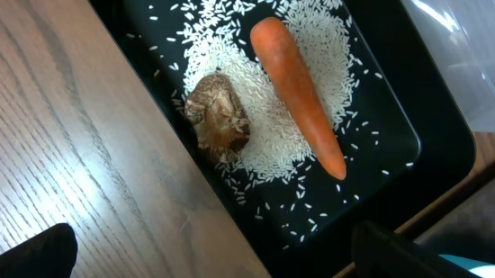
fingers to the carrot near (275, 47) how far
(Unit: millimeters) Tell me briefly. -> 155 mm from the fingertips.
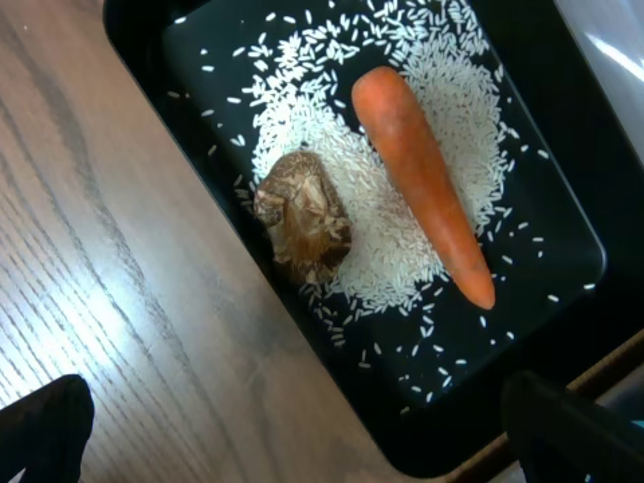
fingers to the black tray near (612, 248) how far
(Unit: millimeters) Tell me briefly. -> 245 mm from the fingertips.
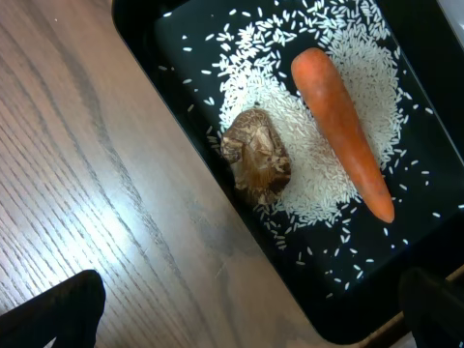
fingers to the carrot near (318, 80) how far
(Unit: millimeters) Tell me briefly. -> 155 mm from the fingertips.
